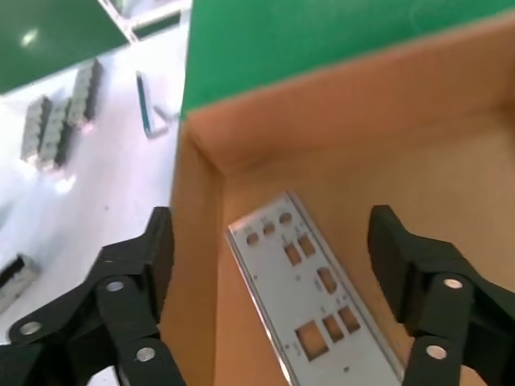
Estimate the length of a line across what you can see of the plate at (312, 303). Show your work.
Actual size ~ 4.8 cm
Edge pixels: (272, 343), (357, 294)
Size in the image = sqrt((357 - 272)**2 + (343 - 294)**2) = 98 px
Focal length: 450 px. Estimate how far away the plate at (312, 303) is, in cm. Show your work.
Depth = focal length * actual size / size in the image = 450 * 4.8 / 98 = 22.0 cm
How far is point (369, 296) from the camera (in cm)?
21.8
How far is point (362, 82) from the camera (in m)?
0.23
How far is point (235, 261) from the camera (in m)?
0.25
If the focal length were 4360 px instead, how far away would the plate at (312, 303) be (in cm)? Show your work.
Depth = focal length * actual size / size in the image = 4360 * 4.8 / 98 = 213.6 cm
